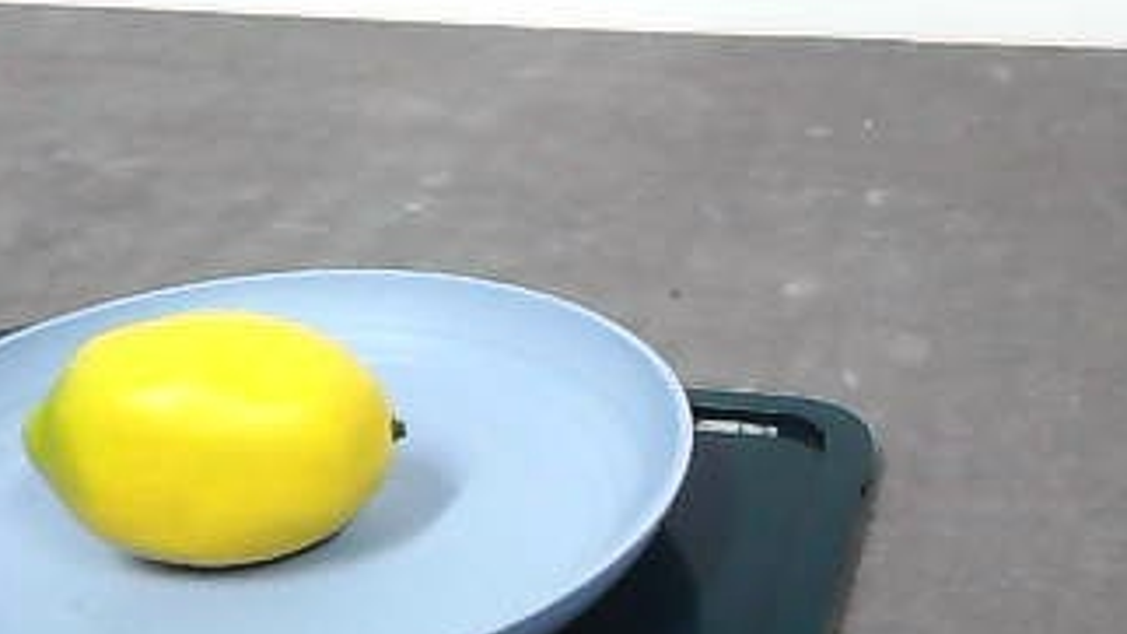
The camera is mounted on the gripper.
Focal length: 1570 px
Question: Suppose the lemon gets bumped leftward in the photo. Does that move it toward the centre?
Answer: no

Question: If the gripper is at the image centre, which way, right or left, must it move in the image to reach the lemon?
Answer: left

